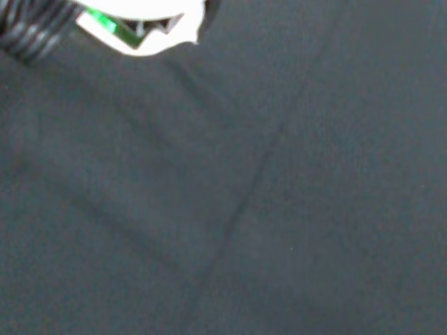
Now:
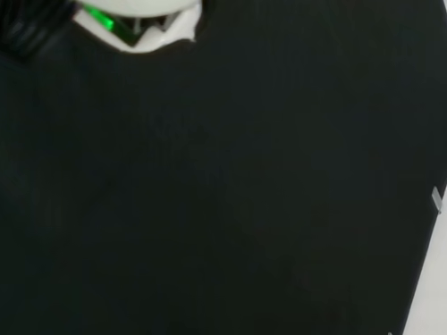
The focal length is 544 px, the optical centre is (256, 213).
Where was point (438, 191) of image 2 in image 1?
out of view
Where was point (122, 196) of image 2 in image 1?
[253, 215]
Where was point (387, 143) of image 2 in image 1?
out of view
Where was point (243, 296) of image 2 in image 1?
[416, 301]
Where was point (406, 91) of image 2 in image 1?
out of view
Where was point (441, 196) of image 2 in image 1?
out of view
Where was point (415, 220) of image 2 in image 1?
out of view
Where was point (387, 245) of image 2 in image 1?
out of view
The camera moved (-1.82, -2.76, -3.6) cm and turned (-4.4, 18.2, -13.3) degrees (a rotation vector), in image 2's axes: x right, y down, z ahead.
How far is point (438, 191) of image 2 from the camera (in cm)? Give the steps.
In image 1: out of view, so can't triangulate
Depth ≈ 88.8 cm
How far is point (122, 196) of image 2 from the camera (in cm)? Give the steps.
In image 1: (253, 215)
Lens distortion: small
Corrected for the turn = (253, 215) rotated by (4.4, -18.2, 13.3) degrees = (80, 150)
Disparity in y = 150 − 196 = -46 px
Pixels from centre = 150 − 213 = -63 px
Depth = (focal length × move down − pixels from centre × move ahead) / disparity = (544 × (-2.76) − (-63) × (-3.6)) / (-46) = (-1501.44 − 226.8) / (-46) = -1728.24 / (-46) = 37.6 cm
